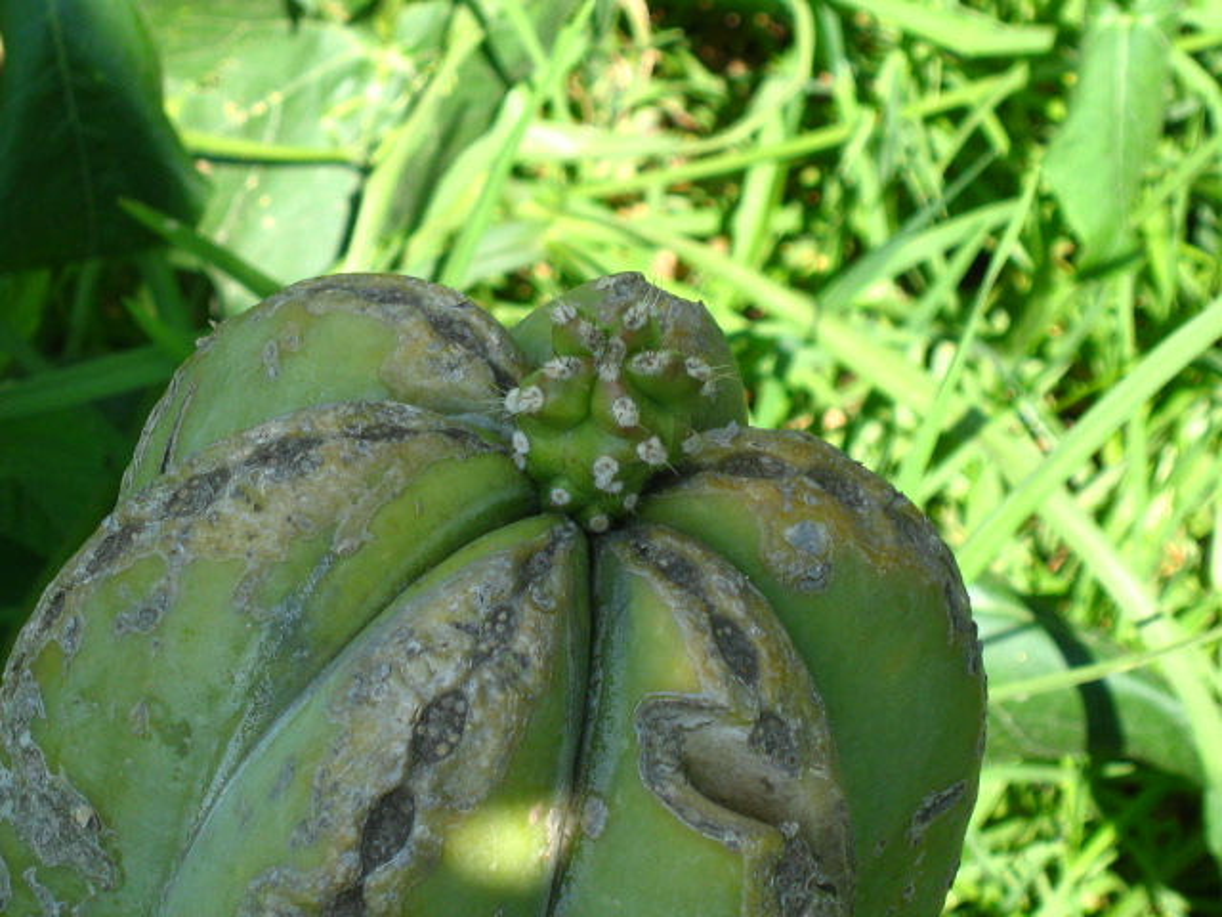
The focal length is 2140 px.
the broad leaf seen at (x=1075, y=705) camera range:
0.405 meters
measured depth of the cactus crown seen at (x=606, y=409):
0.277 meters
distance between the cactus crown seen at (x=606, y=409) and the broad leaf seen at (x=1075, y=705):
0.164 meters
the spot at pixel (x=743, y=56) z distance from camera:
0.543 meters
viewer distance to the spot at pixel (x=327, y=598):
0.274 meters
the spot at pixel (x=879, y=690) depth:
0.286 meters
